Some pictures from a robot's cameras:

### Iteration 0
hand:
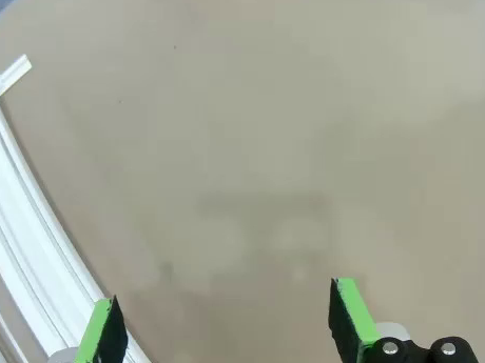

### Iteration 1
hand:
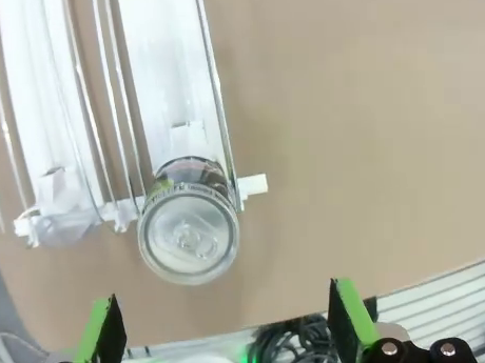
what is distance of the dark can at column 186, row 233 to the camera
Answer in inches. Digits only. 7.9
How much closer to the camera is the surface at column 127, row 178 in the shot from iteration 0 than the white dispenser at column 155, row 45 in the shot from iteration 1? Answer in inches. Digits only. 1.9
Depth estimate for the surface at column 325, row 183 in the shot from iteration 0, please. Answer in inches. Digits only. 9.6
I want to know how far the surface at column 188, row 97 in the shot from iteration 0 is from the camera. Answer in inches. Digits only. 10.2
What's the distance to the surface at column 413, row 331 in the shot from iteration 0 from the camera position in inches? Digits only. 9.0
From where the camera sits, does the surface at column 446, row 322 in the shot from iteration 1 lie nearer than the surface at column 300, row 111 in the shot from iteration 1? No
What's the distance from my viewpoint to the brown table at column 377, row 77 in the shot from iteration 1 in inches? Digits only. 13.3
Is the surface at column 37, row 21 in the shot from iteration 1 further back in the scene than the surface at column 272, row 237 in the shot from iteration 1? No
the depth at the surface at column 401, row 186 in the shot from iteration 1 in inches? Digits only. 14.5
